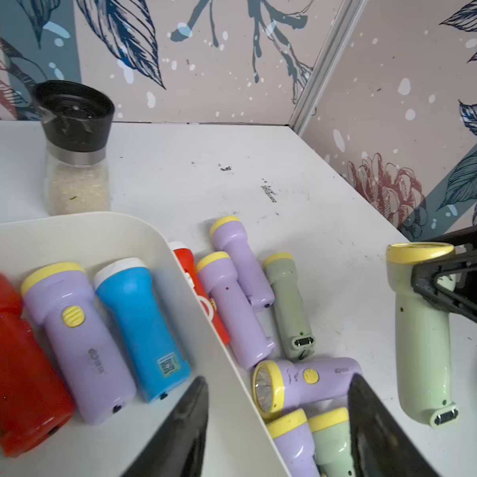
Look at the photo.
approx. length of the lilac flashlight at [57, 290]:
4.8 in
